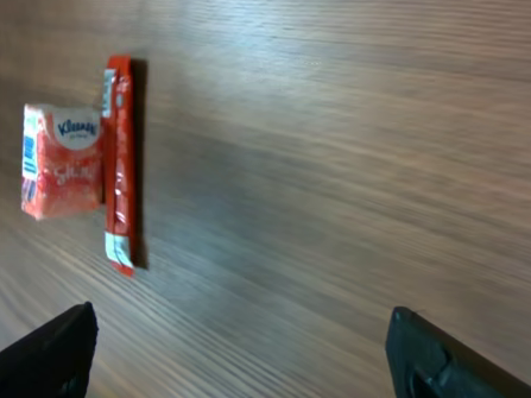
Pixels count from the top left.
**Question:** How long is the long red stick packet, in metres?
**Answer:** 0.154 metres

